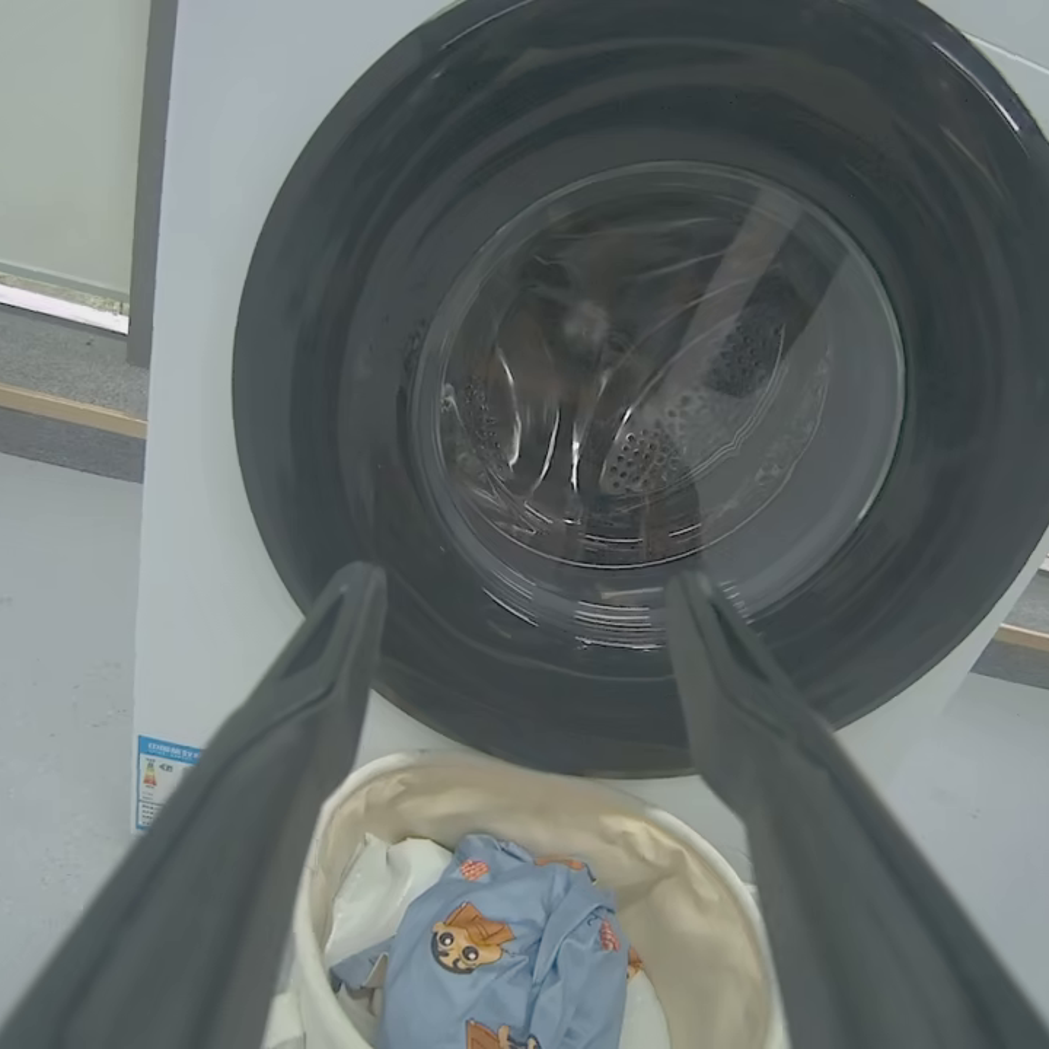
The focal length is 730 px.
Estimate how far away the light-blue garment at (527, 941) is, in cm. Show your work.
Physical span ≈ 14.5 cm
Endpoints: (385, 941), (625, 941)
Span in pixels = 625 - 385 = 240 px
Distance = focal length × physical span / span in pixels = 730 × 14.5 / 240 = 44.1 cm
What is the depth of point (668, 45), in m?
0.34
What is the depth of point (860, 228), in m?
0.39
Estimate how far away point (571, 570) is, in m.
0.53
